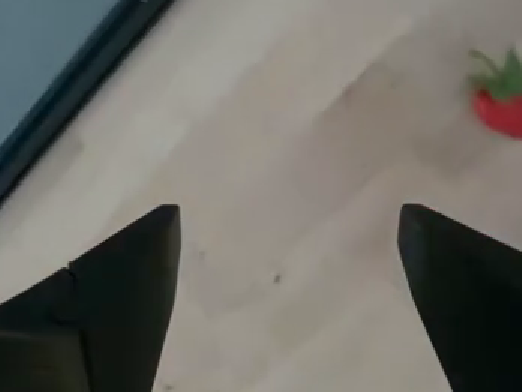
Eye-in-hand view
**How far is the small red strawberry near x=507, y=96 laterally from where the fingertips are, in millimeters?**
114mm to the right or so.

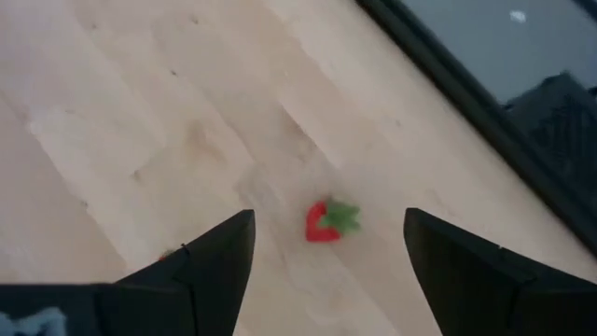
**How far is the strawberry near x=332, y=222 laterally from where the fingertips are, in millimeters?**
17mm to the right or so.

